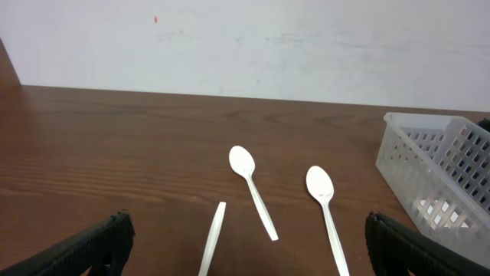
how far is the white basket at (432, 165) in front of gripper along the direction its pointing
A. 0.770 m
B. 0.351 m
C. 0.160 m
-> C
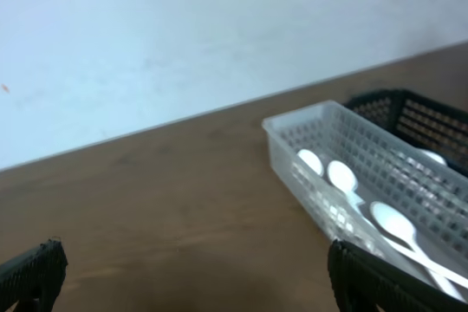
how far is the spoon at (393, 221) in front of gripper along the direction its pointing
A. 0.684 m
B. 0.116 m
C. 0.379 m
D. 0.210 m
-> D
